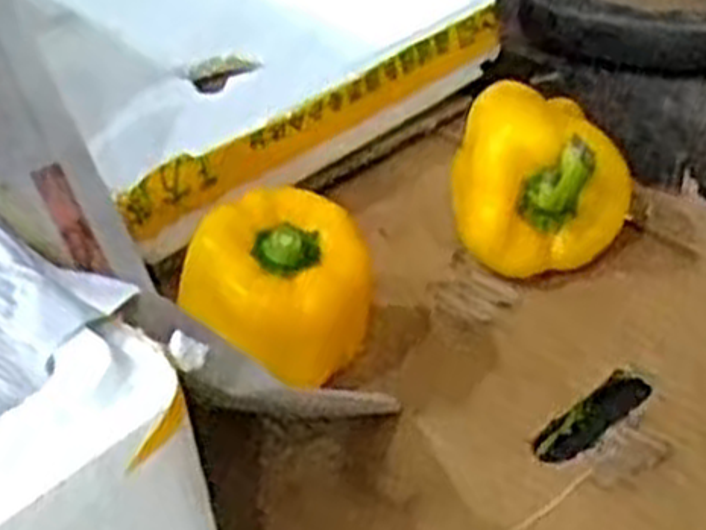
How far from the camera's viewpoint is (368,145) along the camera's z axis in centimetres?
68.7

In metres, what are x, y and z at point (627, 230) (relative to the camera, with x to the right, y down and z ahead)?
(0.142, -0.018, 0.618)

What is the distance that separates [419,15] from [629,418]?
0.31 metres

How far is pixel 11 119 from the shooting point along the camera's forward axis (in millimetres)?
593

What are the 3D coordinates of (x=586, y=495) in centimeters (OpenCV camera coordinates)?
(9.6, 9.5, 49.2)

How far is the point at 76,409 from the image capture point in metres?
0.33

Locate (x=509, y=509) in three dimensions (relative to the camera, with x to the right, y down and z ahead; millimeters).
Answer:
(65, 101, 494)

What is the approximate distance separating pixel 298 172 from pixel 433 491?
22.6cm

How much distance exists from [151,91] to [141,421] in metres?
0.45

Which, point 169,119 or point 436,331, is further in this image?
point 169,119

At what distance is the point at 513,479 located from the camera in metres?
0.51

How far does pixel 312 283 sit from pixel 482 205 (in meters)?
0.12

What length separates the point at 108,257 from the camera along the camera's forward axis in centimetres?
60.3

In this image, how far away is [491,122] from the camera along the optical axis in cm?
59.9

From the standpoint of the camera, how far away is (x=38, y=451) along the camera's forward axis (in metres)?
0.32

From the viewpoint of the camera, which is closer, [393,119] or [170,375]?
[170,375]

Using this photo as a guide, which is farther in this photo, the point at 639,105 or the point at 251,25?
the point at 251,25

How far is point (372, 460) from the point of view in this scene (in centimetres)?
52.8

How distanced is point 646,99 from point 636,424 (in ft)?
0.80

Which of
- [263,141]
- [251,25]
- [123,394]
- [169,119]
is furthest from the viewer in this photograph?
[251,25]

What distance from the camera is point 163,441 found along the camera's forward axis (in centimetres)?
33.9

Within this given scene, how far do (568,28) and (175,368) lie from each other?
0.49 metres

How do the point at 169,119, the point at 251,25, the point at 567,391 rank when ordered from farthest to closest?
the point at 251,25
the point at 169,119
the point at 567,391
